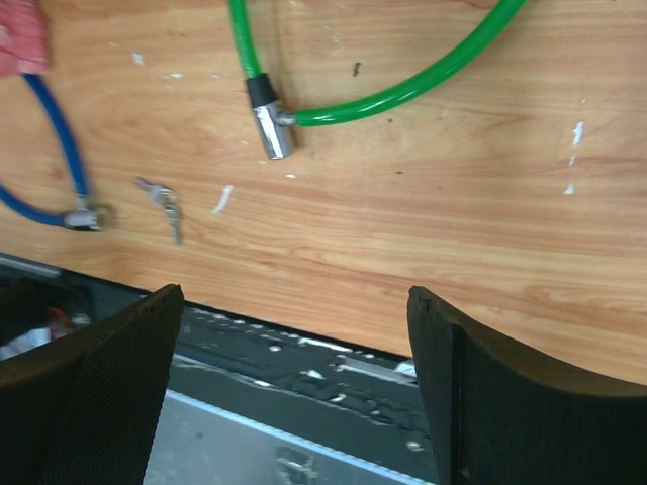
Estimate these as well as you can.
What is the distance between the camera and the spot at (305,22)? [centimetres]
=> Estimated at 29.1 cm.
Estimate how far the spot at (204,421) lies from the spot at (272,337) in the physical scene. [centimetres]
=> approx 16.5 cm
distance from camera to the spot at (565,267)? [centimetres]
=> Roughly 27.9 cm from the viewpoint.
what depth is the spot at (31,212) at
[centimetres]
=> About 47.3 cm.
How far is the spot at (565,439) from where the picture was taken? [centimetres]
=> Around 5.8 cm.
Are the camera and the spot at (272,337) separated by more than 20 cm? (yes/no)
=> yes
